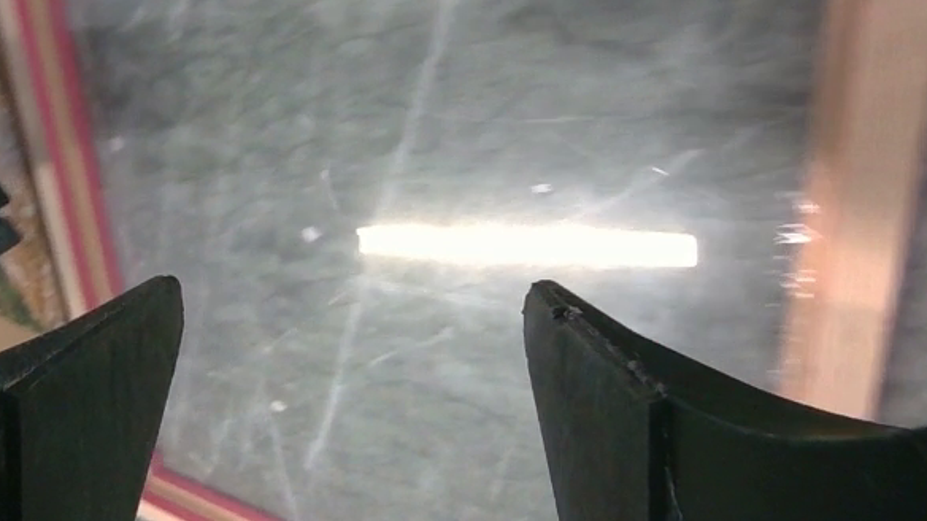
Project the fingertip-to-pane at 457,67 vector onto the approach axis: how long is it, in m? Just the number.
0.093
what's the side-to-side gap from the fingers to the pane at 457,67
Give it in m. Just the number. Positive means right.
0.030
